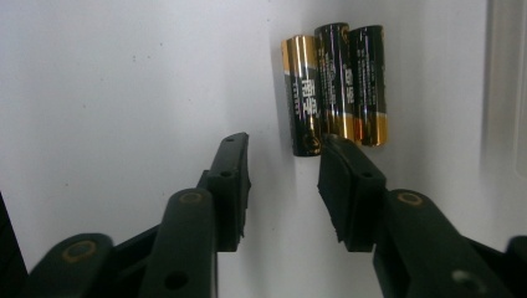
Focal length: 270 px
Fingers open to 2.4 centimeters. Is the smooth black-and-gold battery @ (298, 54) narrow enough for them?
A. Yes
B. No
A
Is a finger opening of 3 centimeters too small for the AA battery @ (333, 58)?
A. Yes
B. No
B
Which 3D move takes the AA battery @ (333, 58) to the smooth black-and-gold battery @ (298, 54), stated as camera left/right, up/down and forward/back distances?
1.4 centimeters left; 0.2 centimeters up; 0.1 centimeters forward.
